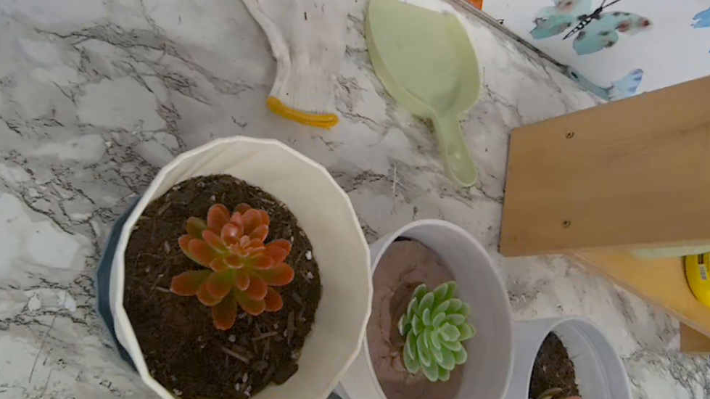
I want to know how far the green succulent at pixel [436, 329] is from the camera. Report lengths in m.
0.317 m
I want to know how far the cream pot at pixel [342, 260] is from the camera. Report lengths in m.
0.302 m
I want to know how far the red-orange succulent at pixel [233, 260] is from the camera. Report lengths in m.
0.258 m
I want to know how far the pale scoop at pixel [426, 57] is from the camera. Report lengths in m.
0.534 m
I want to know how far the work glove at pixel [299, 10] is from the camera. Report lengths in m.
0.452 m
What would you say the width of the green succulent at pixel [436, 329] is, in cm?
5.0 cm
